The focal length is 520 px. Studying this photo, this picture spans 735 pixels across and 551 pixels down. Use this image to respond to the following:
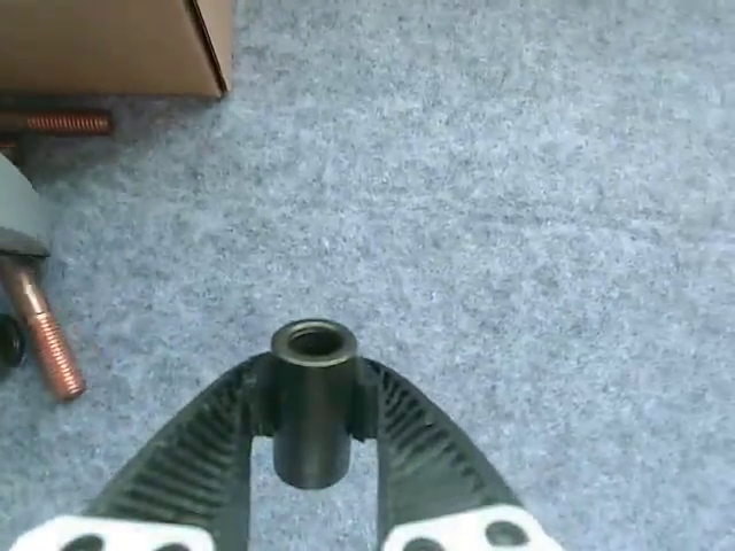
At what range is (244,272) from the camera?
18.6 centimetres

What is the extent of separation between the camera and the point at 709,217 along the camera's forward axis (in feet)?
0.664

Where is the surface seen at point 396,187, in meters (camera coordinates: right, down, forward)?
(0.014, -0.030, 0.196)

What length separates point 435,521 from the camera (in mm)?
76

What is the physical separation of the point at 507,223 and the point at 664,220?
6.1 cm

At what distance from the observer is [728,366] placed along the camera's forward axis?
19.0 centimetres

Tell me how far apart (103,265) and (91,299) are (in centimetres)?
1.2

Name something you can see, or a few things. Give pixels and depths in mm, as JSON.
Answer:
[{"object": "black sleeve", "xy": [312, 396], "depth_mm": 109}]

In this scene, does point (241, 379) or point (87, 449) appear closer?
point (241, 379)

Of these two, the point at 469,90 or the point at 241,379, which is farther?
the point at 469,90

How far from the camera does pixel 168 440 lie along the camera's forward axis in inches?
3.63

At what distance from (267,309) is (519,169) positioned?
0.358ft

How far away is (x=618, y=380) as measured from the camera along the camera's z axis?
18.7cm

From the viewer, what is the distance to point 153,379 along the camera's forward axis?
17.6 centimetres

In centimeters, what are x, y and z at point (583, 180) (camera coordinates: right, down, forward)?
(8.6, -3.3, 20.2)

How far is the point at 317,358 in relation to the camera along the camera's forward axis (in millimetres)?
108

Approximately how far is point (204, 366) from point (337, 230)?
66 millimetres

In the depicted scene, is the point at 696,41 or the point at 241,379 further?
the point at 696,41
